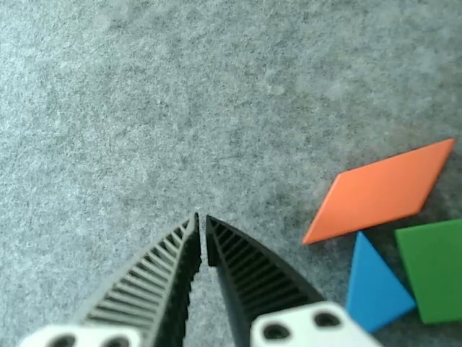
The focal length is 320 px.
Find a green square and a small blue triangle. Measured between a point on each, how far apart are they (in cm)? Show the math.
Green square: pixel (433, 268), depth ≈ 12.3 cm
Small blue triangle: pixel (375, 285), depth ≈ 12.4 cm
Offset in the image plane ≈ 2.3 cm
Depth offset = 12.4 - 12.3 = 0.1 cm
Straight-line distance = √(offset in the image plane² + depth offset²) = √(2.3² + 0.1²) = 2.3 cm
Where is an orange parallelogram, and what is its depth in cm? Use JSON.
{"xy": [382, 189], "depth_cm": 13.2}
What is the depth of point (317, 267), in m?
0.147
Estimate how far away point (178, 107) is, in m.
0.188
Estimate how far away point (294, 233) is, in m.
0.153
